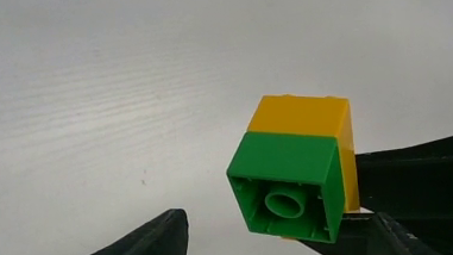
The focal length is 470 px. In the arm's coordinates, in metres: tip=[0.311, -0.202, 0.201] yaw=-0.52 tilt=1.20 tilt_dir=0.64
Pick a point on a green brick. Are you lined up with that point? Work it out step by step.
Green brick: pixel (287, 186)
Where the gripper would land if lowered straight down: (259, 221)
Error right in the picture ≈ -0.002 m
Error up in the picture ≈ 0.010 m
Picture right, in the arm's axes = (cos(yaw), sin(yaw)) = (cos(-0.52), sin(-0.52)) = (0.868, -0.497)
Picture up, in the arm's axes = (-sin(yaw), cos(yaw)) = (0.497, 0.868)
Move = error right × picture right + error up × picture up = -0.002 × (0.868, -0.497) + 0.010 × (0.497, 0.868) = (0.003, 0.010) m
Goal = tip + move = (0.311, -0.202) + (0.003, 0.010) = (0.314, -0.192) m
Length of the move = √(0.003² + 0.010²) = 0.010 m
Lined up (within 0.02 m)? 0.010 < 0.02, so yes
